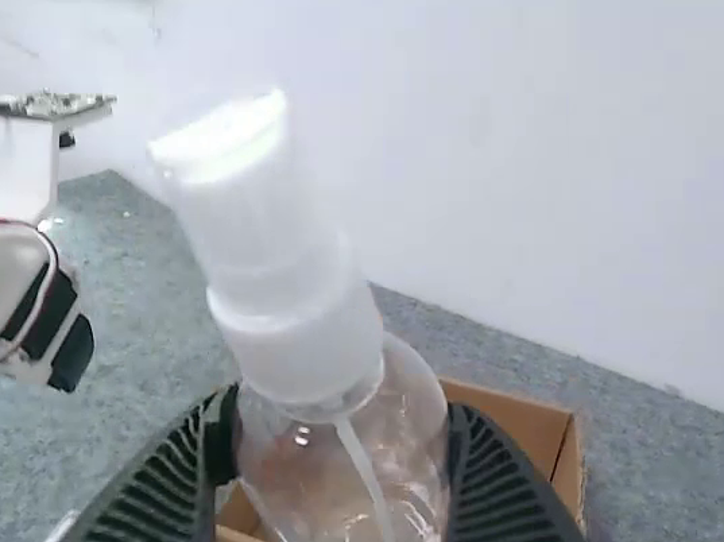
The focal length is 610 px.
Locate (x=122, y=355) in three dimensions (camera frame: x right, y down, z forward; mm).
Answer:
(-172, 60, 433)

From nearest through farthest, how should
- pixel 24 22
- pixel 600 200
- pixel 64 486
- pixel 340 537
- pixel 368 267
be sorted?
1. pixel 340 537
2. pixel 64 486
3. pixel 600 200
4. pixel 368 267
5. pixel 24 22

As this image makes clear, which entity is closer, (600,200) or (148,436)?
(148,436)

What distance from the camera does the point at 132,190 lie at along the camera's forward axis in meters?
0.70

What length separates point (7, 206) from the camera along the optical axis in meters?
0.23

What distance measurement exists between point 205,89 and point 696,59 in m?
0.42

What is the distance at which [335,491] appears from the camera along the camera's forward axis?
111 mm

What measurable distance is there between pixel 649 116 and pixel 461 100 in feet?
0.43

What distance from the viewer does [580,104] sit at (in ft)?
1.41

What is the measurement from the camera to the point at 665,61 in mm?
398

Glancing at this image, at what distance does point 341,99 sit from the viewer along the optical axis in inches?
20.75

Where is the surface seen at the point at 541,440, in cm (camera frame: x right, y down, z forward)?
(10.4, 9.8, 35.2)

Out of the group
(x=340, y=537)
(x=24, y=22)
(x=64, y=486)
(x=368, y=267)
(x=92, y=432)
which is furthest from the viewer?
(x=24, y=22)

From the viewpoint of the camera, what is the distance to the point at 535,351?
491 millimetres

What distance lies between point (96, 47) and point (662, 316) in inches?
24.19

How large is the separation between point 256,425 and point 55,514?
0.26m

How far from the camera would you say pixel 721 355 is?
43.5cm

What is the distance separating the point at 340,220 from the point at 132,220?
8.95 inches

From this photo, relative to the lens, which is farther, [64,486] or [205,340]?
[205,340]

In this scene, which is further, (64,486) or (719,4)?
(719,4)

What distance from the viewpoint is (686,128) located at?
1.325 feet

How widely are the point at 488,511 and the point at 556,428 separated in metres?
0.28

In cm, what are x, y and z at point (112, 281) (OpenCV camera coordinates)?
(-21.5, 0.9, 52.3)
